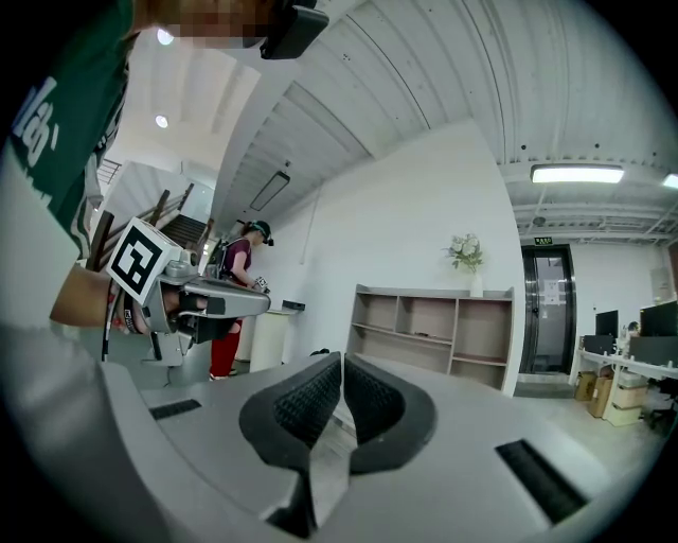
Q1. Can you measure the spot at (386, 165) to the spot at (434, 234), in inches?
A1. 47.4 inches

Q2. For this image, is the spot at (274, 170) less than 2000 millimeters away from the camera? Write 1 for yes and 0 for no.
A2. 0

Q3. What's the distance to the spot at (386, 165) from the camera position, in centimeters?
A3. 178.1 centimeters

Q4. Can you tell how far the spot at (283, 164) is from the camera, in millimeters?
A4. 2435 millimeters

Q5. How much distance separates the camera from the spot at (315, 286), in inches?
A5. 81.5 inches

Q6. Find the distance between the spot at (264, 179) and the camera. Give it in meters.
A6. 2.762 meters

